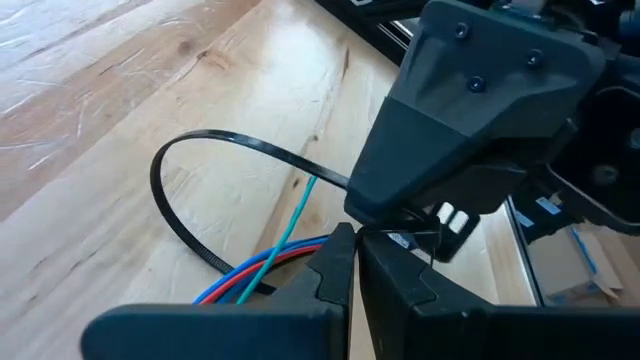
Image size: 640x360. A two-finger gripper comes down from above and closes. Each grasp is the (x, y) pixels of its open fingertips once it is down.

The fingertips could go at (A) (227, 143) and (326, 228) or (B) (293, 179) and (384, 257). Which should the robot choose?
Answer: A

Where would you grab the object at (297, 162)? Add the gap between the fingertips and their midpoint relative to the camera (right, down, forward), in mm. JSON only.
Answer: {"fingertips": [[230, 186], [279, 145]], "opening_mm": 44, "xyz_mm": [-32, -9, 161]}

